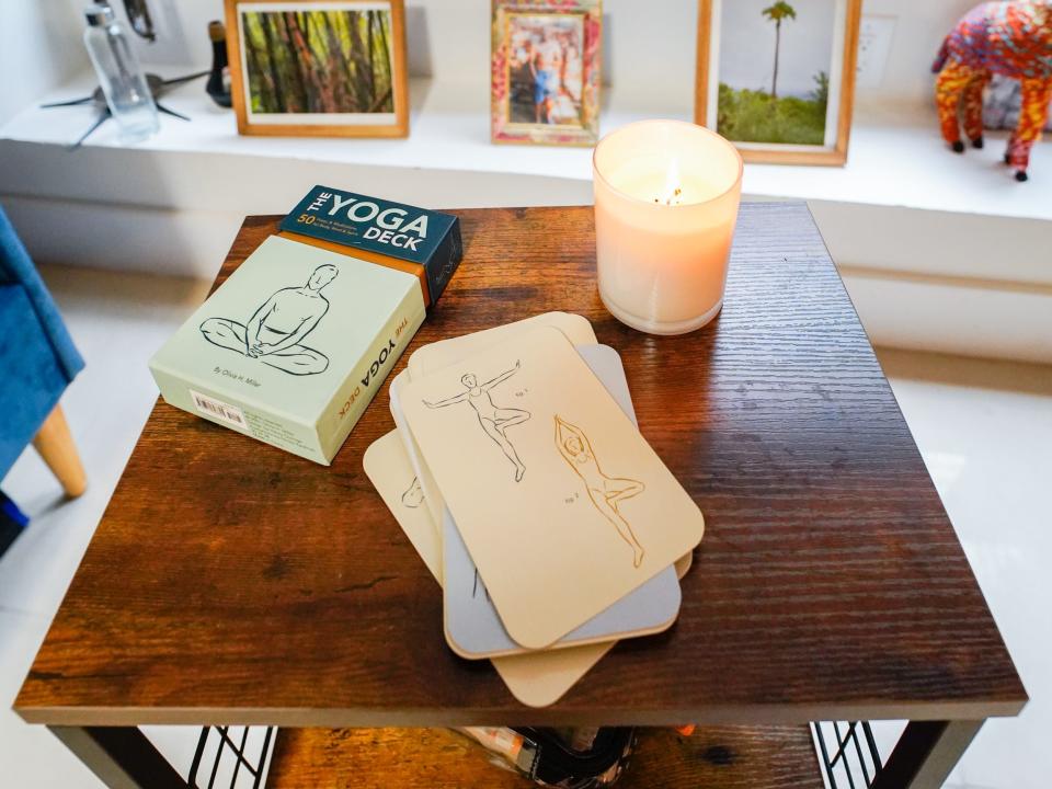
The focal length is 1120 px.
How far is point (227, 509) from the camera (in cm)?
47.7
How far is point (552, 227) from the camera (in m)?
0.604
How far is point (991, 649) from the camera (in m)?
0.423
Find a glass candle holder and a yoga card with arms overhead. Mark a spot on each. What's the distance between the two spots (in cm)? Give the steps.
Glass candle holder: pixel (664, 224), depth ~ 48.5 cm
Yoga card with arms overhead: pixel (548, 483), depth ~ 46.9 cm
Gap in the image plane ~ 12.2 cm
Depth gap = 48.5 - 46.9 = 1.6 cm
Distance = sqrt(gap in the image plane**2 + depth gap**2) = sqrt(12.2**2 + 1.6**2) = 12.3 cm
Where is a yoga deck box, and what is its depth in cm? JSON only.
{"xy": [293, 345], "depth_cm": 50.4}
